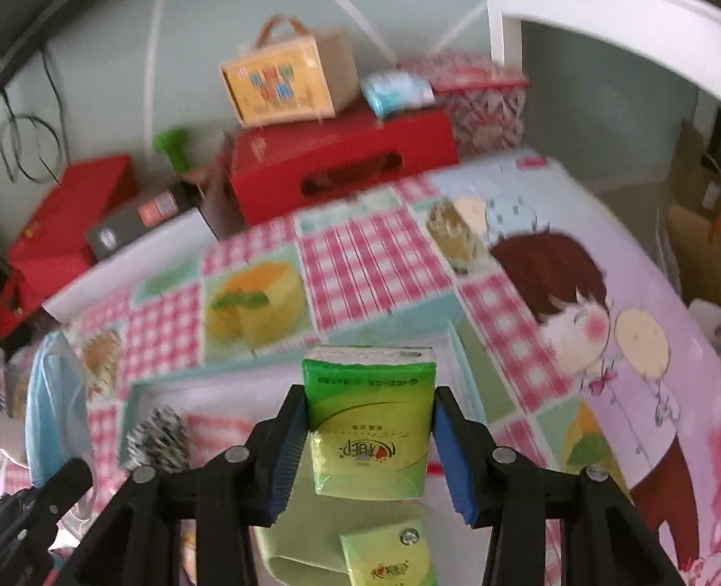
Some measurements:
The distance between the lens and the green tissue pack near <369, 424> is 0.110 metres.
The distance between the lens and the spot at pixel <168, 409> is 0.216 metres.
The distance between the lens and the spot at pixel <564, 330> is 0.218 metres.
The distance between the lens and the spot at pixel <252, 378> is 0.246 metres.
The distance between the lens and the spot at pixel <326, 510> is 0.159 metres.
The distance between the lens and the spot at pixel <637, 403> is 0.160 metres.
